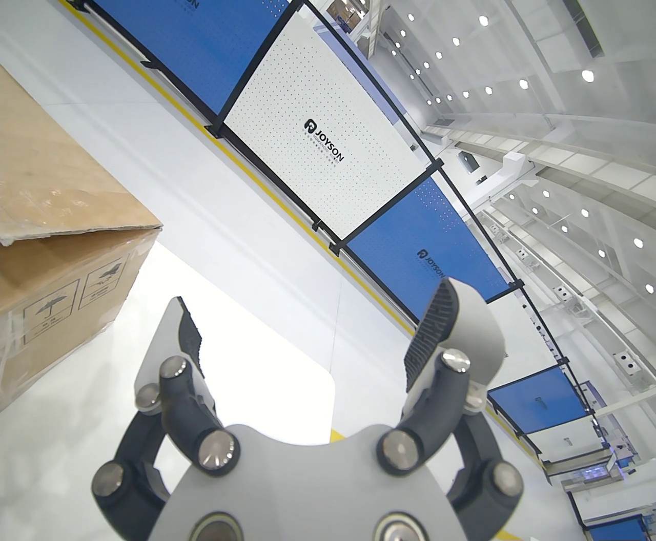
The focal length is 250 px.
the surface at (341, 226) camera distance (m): 2.1
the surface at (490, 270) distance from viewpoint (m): 2.3
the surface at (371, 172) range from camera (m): 1.8
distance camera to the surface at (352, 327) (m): 1.9
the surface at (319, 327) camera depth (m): 1.6
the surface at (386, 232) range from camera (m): 2.3
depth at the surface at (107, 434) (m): 0.2
